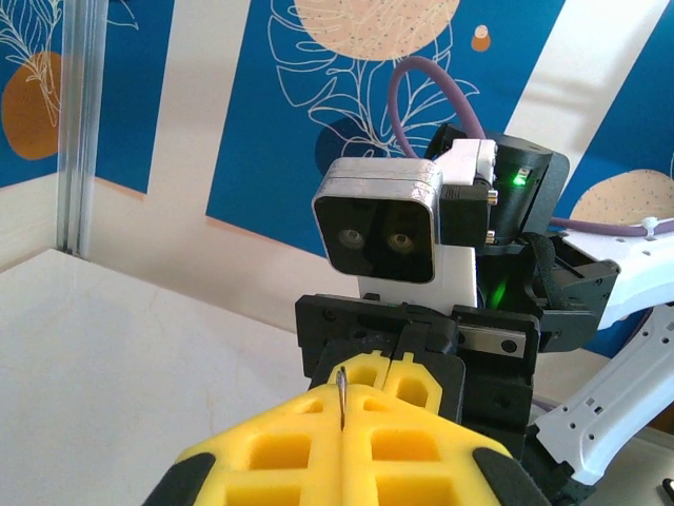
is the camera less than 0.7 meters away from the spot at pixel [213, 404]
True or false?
True.
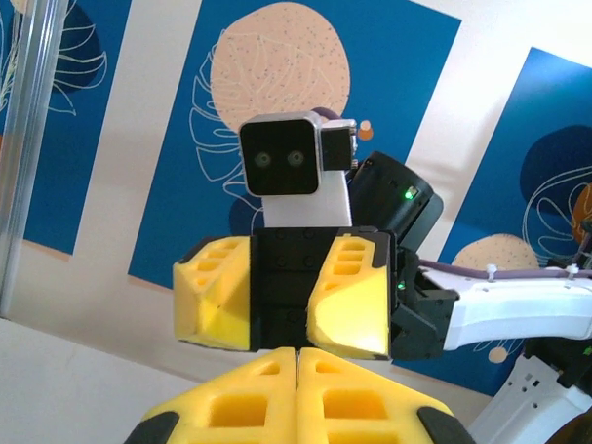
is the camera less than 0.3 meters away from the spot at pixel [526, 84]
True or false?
False.
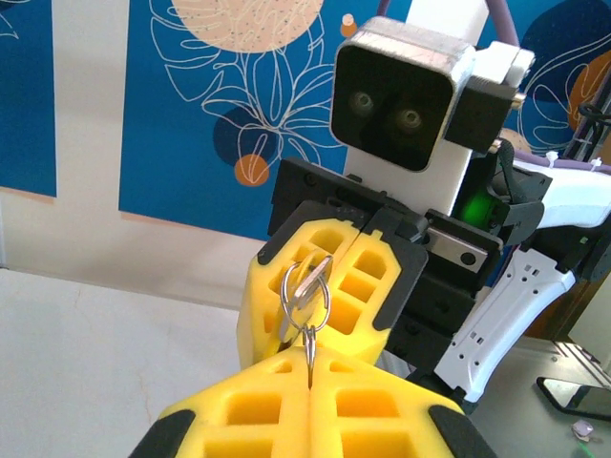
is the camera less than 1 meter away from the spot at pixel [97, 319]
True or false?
True.
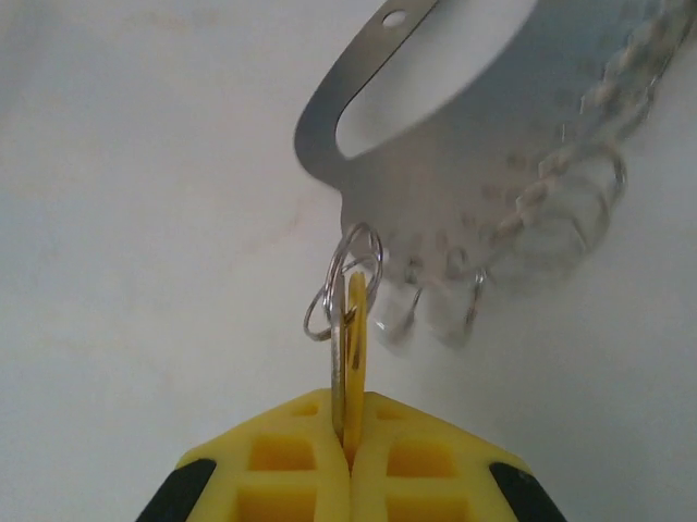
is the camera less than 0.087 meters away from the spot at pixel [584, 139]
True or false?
False.
